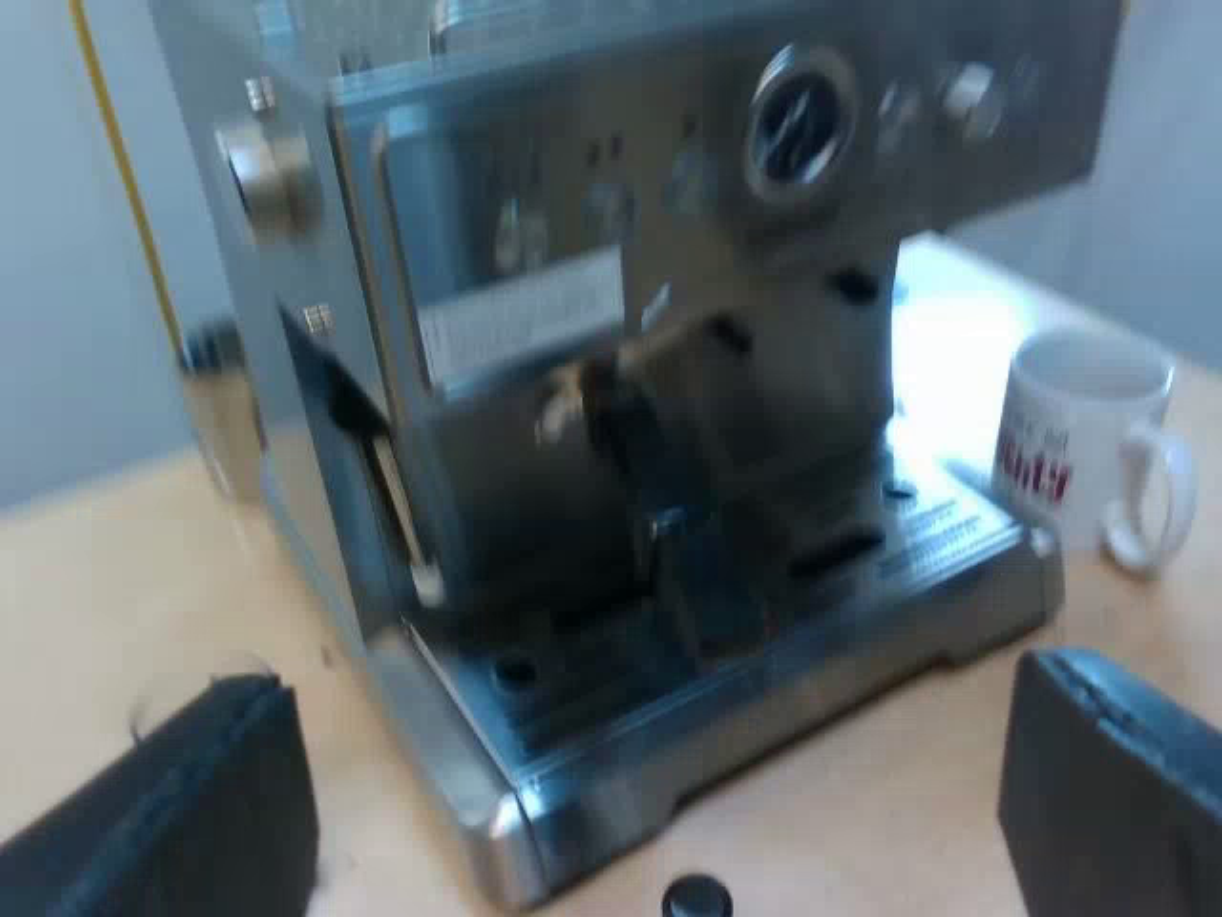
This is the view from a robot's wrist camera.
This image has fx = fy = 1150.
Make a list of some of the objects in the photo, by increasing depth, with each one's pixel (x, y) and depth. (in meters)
- silver espresso machine: [566, 325], 0.364 m
- small black round object: [856, 287], 0.501 m
- small black round object: [514, 671], 0.507 m
- white mug: [1081, 434], 0.584 m
- small black round object: [896, 490], 0.593 m

